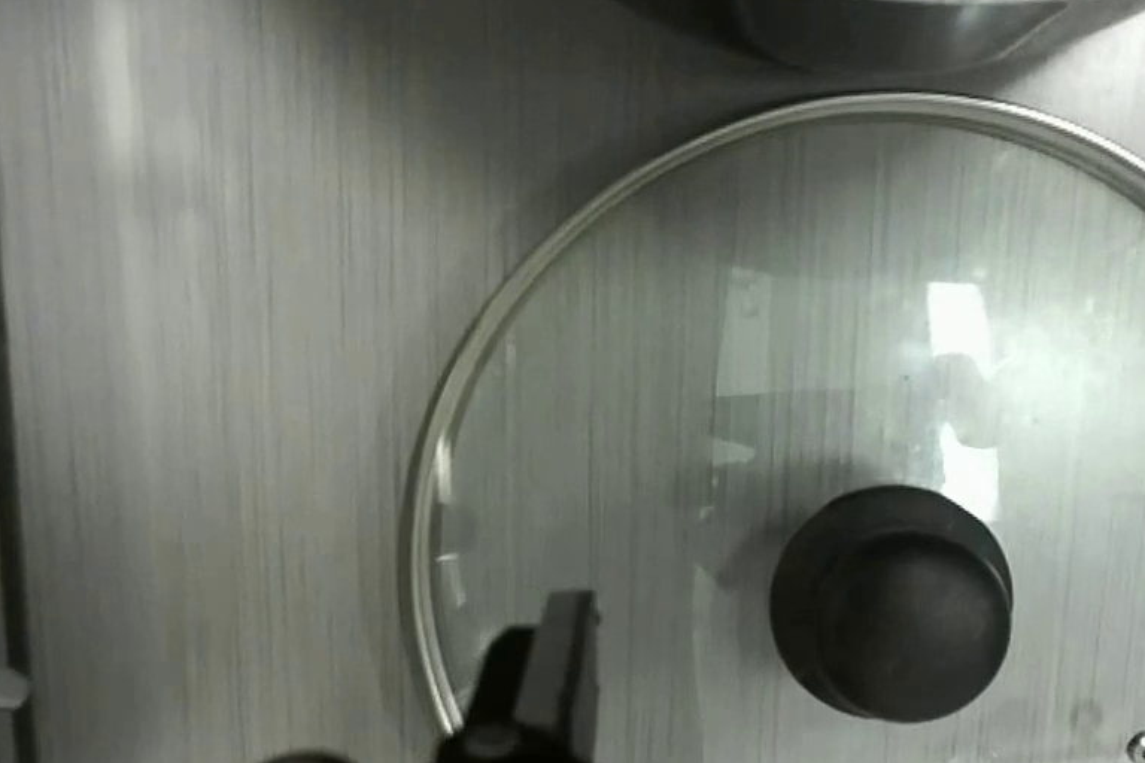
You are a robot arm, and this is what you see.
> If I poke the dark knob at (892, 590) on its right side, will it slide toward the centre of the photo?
yes
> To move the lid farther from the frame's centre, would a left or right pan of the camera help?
left
